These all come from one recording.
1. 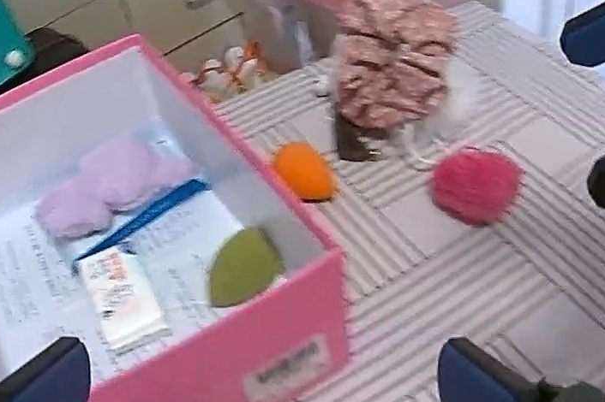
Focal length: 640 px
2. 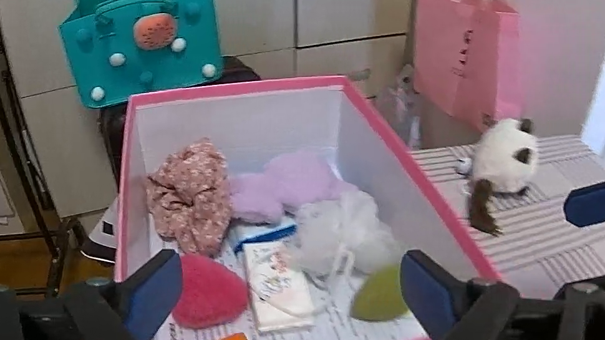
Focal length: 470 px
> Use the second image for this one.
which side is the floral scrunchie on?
Left
